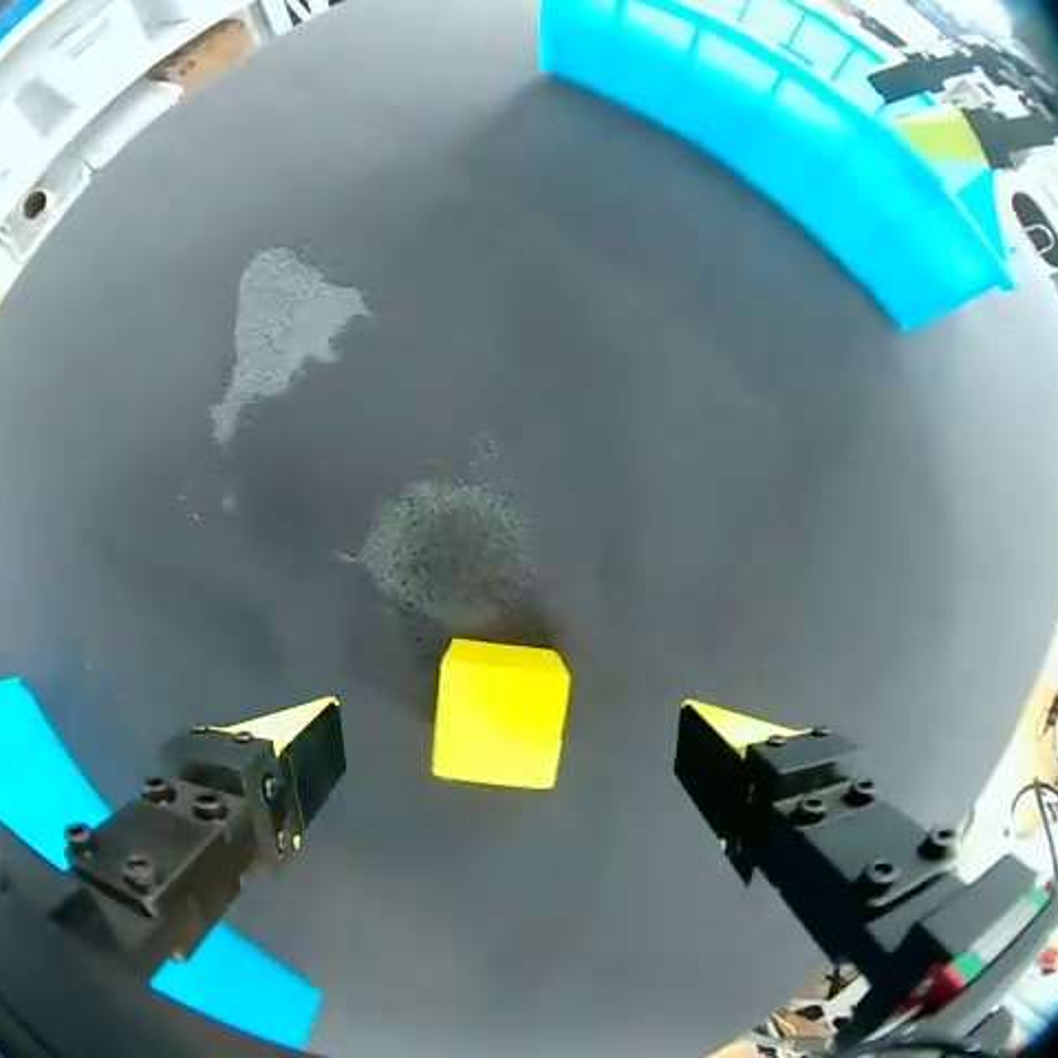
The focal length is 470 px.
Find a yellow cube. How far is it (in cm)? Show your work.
Location: (503, 695)
Opposite edges: (437, 707), (562, 722)
Apparent size = sqrt((562 - 437)^2 + (722 - 707)^2) = 126 px
Physical size ≈ 2.9 cm
Distance from the camera = focal length * physical size / apparent size = 470 * 2.9 / 126 = 10.8 cm
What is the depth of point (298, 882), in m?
0.13
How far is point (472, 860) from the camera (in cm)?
12.9
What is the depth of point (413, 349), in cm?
13.4
